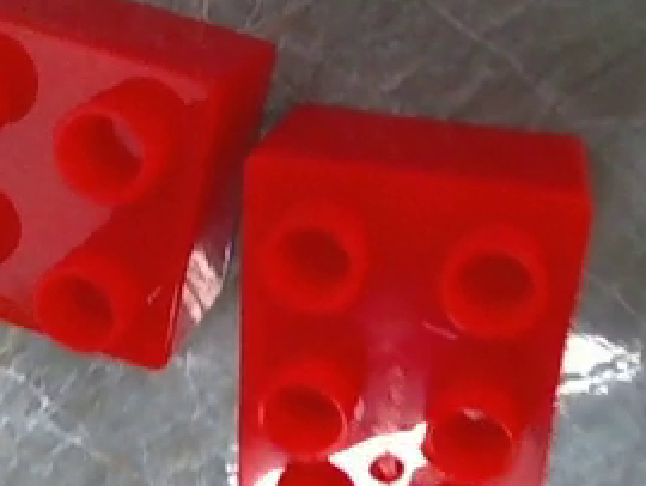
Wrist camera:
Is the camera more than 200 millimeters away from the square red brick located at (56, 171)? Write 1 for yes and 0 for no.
0

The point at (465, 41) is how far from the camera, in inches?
3.8 inches from the camera.

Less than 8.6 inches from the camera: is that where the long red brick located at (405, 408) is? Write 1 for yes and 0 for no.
1

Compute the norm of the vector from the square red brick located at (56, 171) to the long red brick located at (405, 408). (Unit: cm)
My estimate is 4.1 centimeters.

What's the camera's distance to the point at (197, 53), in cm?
9.2 centimeters from the camera.

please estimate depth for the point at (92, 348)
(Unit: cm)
Maybe 9.5 centimeters.

